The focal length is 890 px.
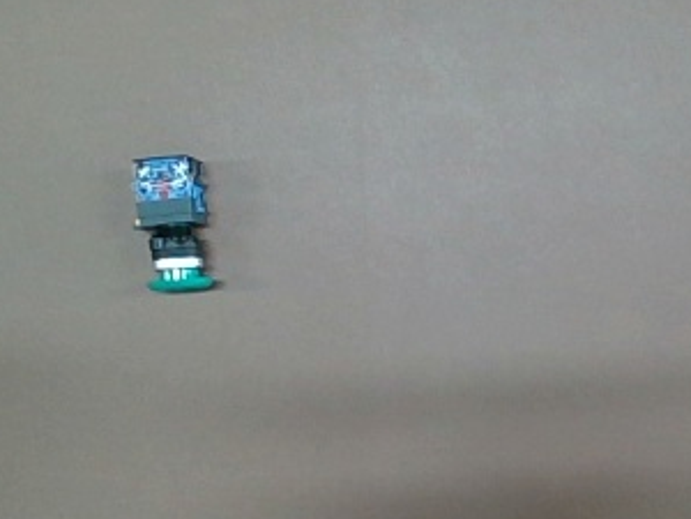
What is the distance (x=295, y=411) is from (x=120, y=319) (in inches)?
4.90

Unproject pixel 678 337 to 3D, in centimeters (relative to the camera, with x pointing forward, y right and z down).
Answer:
(53.5, 20.8, 4.8)

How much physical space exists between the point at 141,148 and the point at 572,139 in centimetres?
26.5

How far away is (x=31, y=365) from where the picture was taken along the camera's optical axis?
0.59 m

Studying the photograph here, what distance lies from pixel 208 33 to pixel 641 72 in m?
0.26

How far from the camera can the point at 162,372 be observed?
22.93 inches

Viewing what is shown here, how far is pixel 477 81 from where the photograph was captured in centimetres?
54.8

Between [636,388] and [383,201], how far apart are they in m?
0.20

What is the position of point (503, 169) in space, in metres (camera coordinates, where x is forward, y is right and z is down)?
(0.548, 0.098, -0.055)

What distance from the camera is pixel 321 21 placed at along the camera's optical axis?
561 mm

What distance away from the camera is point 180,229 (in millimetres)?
556

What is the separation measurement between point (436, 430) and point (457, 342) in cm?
5.8

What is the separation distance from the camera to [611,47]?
53.6cm

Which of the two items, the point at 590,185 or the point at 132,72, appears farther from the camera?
the point at 132,72

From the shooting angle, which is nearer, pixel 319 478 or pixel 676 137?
pixel 676 137

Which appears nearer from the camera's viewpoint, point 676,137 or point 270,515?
point 676,137

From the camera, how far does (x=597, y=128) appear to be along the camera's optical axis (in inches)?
21.20

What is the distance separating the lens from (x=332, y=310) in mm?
566

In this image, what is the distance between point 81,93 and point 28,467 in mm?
240

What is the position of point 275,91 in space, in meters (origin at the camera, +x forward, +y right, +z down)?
(0.566, -0.041, -0.101)

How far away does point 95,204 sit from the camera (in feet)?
1.92
